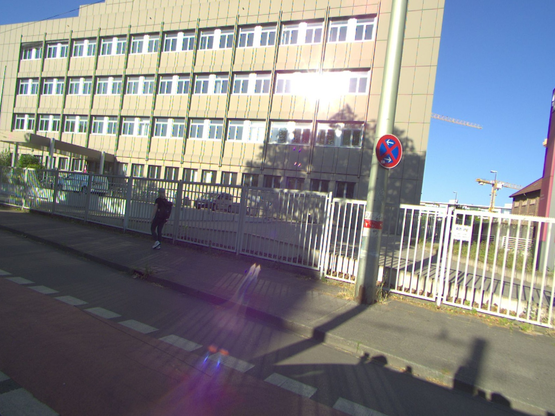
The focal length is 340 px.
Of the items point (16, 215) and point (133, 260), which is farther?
point (16, 215)

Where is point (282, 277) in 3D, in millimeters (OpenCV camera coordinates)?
(119, 1560, 7893)

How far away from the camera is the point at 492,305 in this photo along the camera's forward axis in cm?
643

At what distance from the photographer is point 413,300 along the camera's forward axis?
6936 millimetres

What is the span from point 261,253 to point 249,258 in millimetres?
439

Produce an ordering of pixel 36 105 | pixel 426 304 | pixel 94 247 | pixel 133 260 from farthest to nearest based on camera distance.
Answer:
1. pixel 36 105
2. pixel 94 247
3. pixel 133 260
4. pixel 426 304

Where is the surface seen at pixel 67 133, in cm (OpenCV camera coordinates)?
(-2674, -910, 4314)

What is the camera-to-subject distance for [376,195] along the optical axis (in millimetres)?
29986

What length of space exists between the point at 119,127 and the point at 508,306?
41.9 m

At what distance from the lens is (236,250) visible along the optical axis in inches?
367

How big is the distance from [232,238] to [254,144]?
25044mm

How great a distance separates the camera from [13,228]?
10.7 meters

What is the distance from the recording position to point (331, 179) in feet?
103

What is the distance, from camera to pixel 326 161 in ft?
104

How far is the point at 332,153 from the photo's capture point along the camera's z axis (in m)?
31.5

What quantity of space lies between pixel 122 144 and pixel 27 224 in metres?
30.4

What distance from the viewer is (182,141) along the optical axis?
3674 centimetres

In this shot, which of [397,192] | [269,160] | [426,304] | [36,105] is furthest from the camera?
[36,105]

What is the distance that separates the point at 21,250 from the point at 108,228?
423 cm

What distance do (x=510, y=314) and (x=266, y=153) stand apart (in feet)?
94.6

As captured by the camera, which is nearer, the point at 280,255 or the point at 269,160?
the point at 280,255

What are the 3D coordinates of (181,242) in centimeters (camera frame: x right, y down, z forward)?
(-296, 103, 1045)

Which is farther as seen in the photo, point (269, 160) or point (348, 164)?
point (269, 160)
